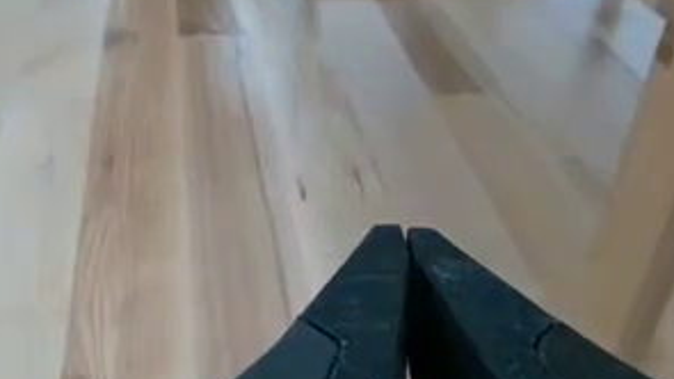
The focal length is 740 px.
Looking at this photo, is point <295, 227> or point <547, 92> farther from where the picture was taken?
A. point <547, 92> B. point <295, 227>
A.
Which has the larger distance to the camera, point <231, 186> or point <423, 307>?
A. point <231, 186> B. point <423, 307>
A.
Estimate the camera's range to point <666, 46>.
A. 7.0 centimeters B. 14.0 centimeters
B.
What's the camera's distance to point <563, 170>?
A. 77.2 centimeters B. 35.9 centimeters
B.
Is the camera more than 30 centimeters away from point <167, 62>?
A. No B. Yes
B.
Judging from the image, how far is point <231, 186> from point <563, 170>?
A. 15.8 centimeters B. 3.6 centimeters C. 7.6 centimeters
A.
